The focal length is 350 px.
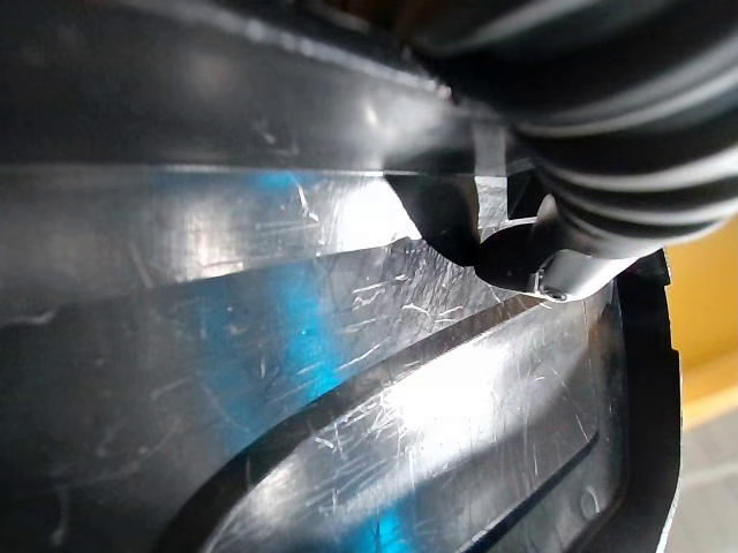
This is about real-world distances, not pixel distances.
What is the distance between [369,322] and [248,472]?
4.3 cm

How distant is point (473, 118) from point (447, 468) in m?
0.099

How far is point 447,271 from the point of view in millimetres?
104

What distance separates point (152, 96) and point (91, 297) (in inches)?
1.39

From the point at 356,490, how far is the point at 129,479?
0.052m

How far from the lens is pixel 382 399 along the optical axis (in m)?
0.093

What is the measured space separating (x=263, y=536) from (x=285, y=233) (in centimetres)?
6.8

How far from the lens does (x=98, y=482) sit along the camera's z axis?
60 mm

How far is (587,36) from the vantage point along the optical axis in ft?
0.132

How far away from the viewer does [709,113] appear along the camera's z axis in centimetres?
4.2

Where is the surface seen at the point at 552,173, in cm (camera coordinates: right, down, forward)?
(3.0, -2.0, 6.1)

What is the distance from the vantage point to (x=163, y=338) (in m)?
0.065

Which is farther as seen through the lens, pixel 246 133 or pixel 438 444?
pixel 438 444

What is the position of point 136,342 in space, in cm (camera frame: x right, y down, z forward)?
(-4.4, 1.0, 6.3)

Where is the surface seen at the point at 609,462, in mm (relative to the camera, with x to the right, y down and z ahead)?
(122, 93, 184)

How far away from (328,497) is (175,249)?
0.224 feet

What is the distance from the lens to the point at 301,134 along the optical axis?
6.1 centimetres

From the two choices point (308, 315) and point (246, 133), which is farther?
point (308, 315)

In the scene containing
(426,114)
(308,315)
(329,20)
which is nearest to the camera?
(329,20)

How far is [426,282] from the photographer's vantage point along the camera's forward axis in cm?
9.9

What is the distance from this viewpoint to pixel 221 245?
0.070 metres

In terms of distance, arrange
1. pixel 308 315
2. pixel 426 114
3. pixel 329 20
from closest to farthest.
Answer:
pixel 329 20 → pixel 426 114 → pixel 308 315

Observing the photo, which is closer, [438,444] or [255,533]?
[255,533]
